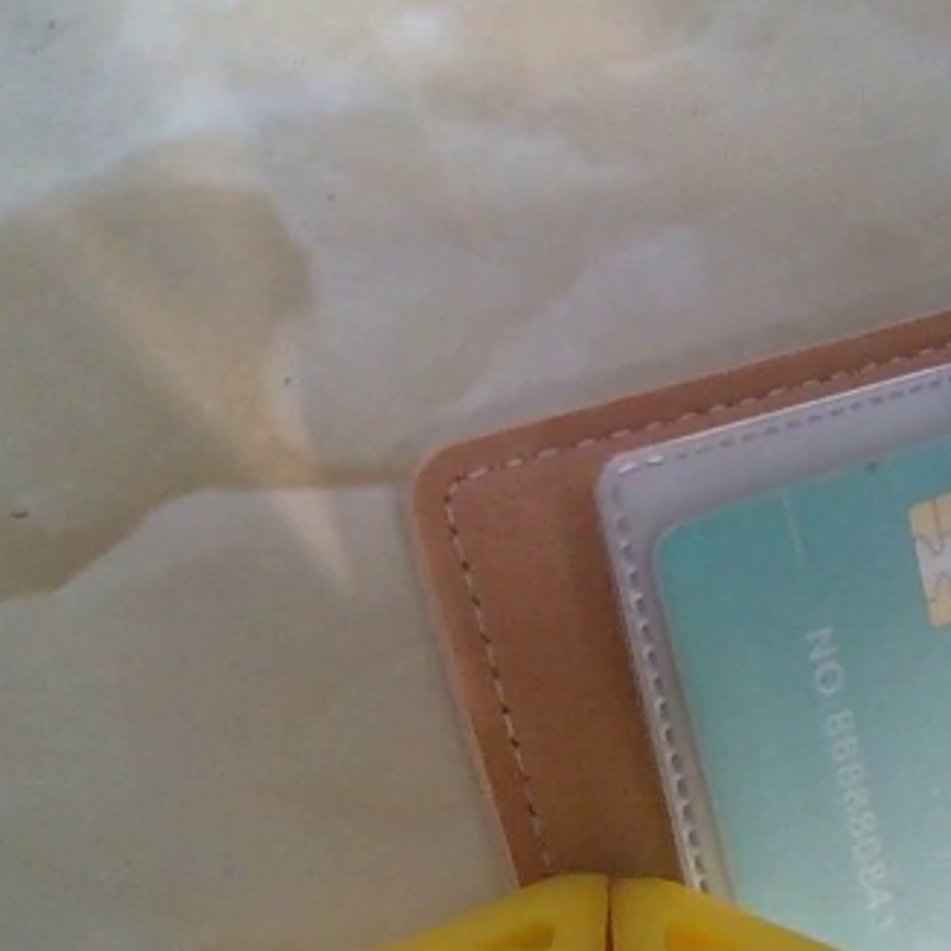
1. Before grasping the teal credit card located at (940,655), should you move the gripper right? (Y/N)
Y.
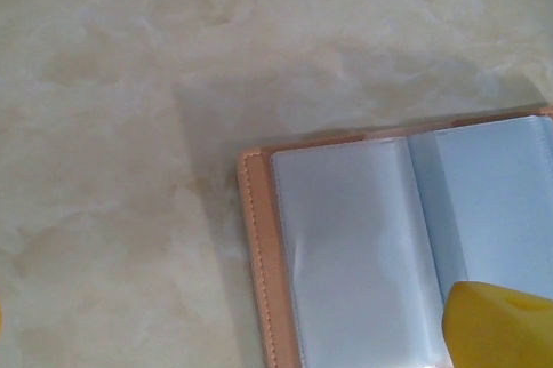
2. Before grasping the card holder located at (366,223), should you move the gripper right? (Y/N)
Y.
